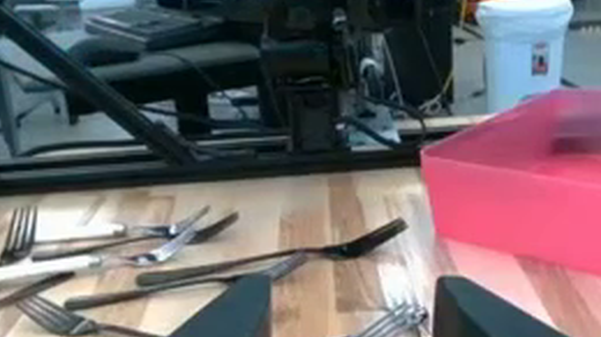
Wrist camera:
sensor-to-point at (481, 181) distance: 52.5 cm
the point at (518, 153) depth: 68.8 cm
the point at (47, 151) distance from viewpoint: 80.0 cm
the point at (481, 181) ↔ the point at (21, 178) distance: 45.7 cm
distant one of the point at (119, 118), the point at (417, 190): the point at (119, 118)
the point at (49, 238) depth value: 59.3 cm
